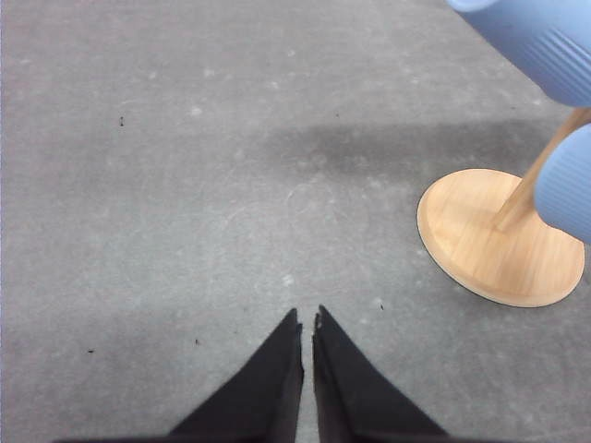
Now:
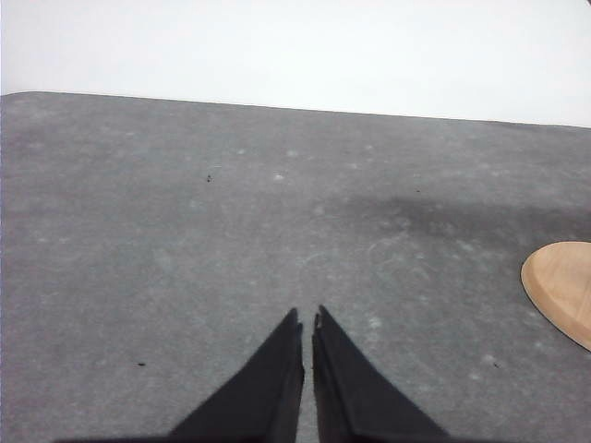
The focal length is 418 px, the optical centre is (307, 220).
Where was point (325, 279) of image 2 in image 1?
[245, 239]
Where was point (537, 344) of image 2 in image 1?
[418, 282]
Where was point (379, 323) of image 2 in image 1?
[291, 280]
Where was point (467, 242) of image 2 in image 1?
[376, 177]
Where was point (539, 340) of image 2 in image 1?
[420, 278]
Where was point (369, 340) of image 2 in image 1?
[282, 298]
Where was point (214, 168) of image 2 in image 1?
[126, 105]
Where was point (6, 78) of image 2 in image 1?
out of view
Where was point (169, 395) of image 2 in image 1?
[119, 376]
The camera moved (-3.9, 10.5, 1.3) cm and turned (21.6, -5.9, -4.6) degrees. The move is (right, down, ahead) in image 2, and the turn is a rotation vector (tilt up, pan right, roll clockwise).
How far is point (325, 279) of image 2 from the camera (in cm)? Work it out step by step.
Match in image 1: (245, 239)
Lens distortion: small
With the camera's turn undone = (245, 239) rotated by (-21.6, 5.9, 4.6) degrees = (277, 403)
Shift in y = 403 − 279 = 124 px
Pixels from centre = 403 − 220 = 183 px
Depth = (focal length × move down − pixels from centre × move ahead) / shift = (418 × 10.5 − 183 × 1.3) / 124 = (4389 − 237.9) / 124 = 4151.1 / 124 = 33.5 cm
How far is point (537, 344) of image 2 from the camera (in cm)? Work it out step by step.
Match in image 1: (418, 282)
Lens distortion: small
With the camera's turn undone = (418, 282) rotated by (-21.6, 5.9, 4.6) degrees = (473, 481)
Shift in y = 481 − 344 = 137 px
Pixels from centre = 481 − 220 = 261 px
Depth = (focal length × move down − pixels from centre × move ahead) / shift = (418 × 10.5 − 261 × 1.3) / 137 = (4389 − 339.3) / 137 = 4049.7 / 137 = 29.6 cm
